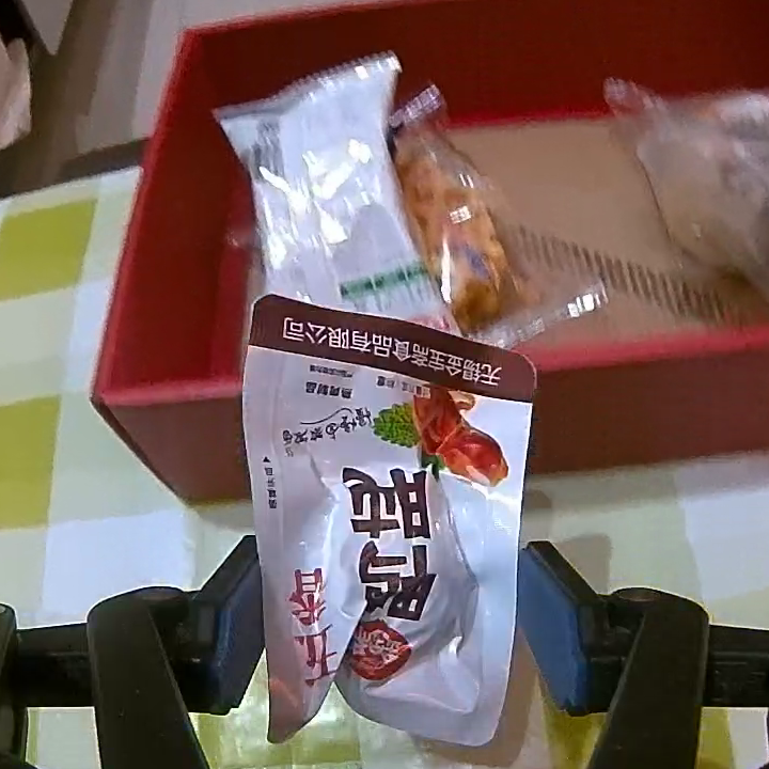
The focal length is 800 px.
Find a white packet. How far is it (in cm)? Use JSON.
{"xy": [383, 432], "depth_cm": 16.3}
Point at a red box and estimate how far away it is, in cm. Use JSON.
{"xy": [508, 56], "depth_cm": 32.3}
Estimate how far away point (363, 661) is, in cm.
14.3
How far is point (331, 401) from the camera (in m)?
0.16
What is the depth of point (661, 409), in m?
0.22
